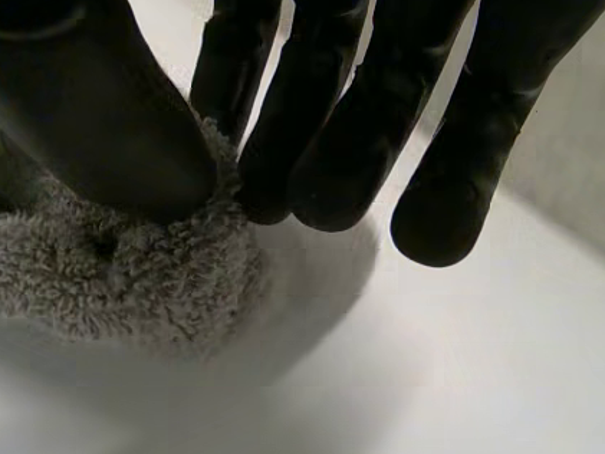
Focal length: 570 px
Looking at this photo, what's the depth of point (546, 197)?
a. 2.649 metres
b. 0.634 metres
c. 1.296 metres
b

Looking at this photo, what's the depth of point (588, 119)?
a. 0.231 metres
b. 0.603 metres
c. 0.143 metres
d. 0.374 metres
b

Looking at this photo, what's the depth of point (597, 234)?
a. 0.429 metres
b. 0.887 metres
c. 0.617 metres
c

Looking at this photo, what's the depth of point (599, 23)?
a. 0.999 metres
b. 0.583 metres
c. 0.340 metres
b

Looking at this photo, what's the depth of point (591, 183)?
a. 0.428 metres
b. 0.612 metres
b

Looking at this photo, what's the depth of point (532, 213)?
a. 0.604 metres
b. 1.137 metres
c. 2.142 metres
a

